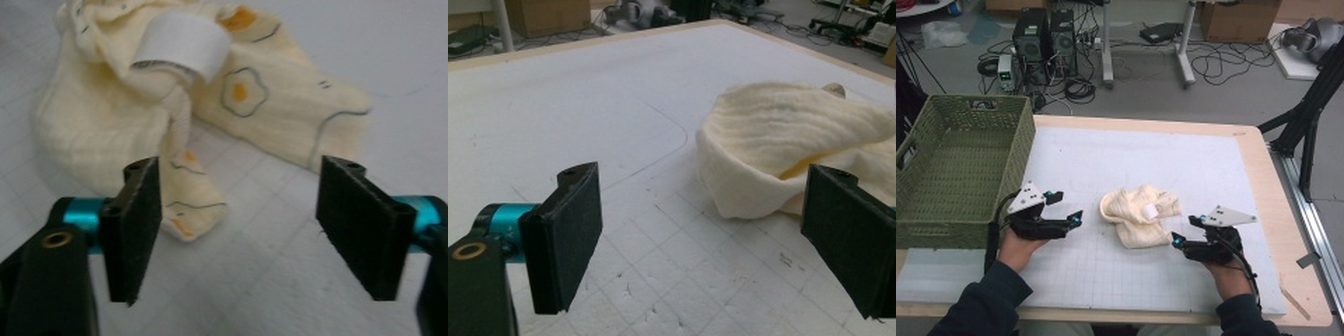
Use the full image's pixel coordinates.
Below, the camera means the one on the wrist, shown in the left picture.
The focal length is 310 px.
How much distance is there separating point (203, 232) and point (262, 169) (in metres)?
0.050

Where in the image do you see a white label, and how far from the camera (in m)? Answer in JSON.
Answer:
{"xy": [182, 38], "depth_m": 0.140}

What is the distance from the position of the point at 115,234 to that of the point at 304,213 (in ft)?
0.359

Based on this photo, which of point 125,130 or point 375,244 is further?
point 125,130

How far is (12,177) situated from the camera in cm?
16.4

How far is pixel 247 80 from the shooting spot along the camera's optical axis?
0.546 ft

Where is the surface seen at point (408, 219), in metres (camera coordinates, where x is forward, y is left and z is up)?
(0.069, -0.041, -0.011)

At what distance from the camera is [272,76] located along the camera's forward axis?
0.161 meters

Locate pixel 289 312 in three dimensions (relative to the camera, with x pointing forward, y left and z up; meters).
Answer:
(0.127, -0.027, -0.060)

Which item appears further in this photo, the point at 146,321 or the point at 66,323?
the point at 146,321

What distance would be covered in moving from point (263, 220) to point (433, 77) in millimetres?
173

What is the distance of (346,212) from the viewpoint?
0.087m

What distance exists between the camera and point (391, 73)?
0.225 metres

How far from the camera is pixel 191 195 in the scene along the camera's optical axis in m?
0.154

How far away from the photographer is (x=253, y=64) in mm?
162

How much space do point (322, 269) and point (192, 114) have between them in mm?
115

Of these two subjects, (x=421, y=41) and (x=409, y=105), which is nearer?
(x=409, y=105)

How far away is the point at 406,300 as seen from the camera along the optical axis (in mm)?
132
